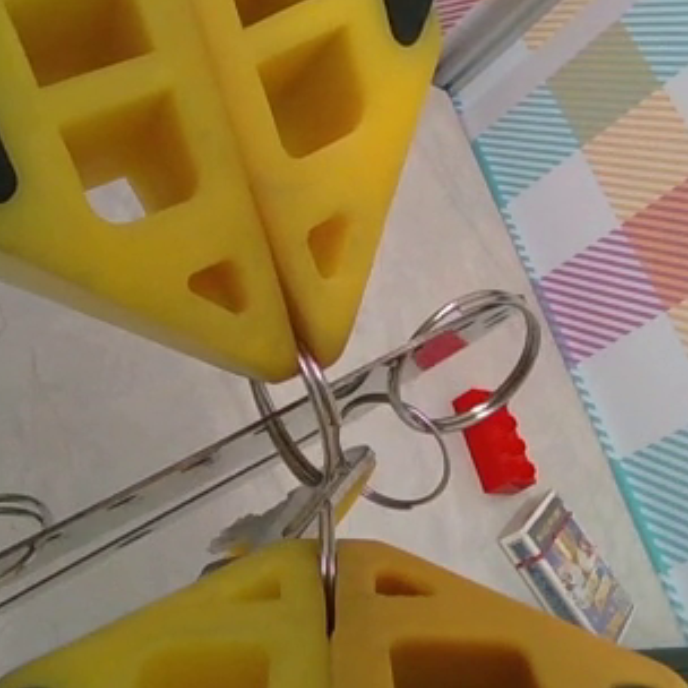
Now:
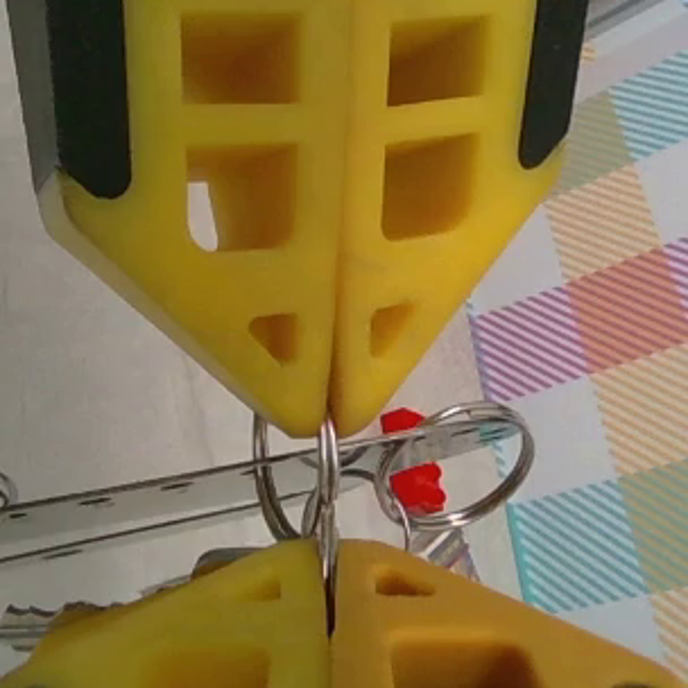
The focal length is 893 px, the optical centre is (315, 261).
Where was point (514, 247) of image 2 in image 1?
[562, 200]
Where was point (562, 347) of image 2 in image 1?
[633, 290]
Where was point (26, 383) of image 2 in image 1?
[71, 449]
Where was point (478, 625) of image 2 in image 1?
on the gripper
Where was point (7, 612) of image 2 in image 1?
hidden
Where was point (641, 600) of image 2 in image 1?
out of view
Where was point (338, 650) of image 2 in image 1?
on the gripper
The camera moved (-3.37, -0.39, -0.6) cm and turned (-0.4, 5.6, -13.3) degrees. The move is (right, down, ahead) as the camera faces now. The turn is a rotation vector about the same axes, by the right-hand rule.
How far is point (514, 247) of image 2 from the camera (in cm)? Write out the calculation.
In image 1: (562, 200)
Lens distortion: small
Without the rotation = (562, 200) rotated by (0.4, -5.6, 13.3) degrees = (479, 242)
Disparity in x = 479 - 514 = -35 px
Pixels from centre = 479 - 315 = 164 px
Depth = (focal length × move right - pixels from centre × move ahead) / disparity = (893 × (-3.37) - 164 × (-0.6)) / (-35) = (-3009.41 - (-98.4)) / (-35) = -2911.01 / (-35) = 83.2 cm
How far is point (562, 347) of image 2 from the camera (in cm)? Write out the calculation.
In image 1: (633, 290)
Lens distortion: small
Without the rotation = (633, 290) rotated by (0.4, -5.6, 13.3) degrees = (524, 343)
Disparity in x = 524 - 562 = -38 px
Pixels from centre = 524 - 315 = 209 px
Depth = (focal length × move right - pixels from centre × move ahead) / disparity = (893 × (-3.37) - 209 × (-0.6)) / (-38) = (-3009.41 - (-125.4)) / (-38) = -2884.01 / (-38) = 75.9 cm
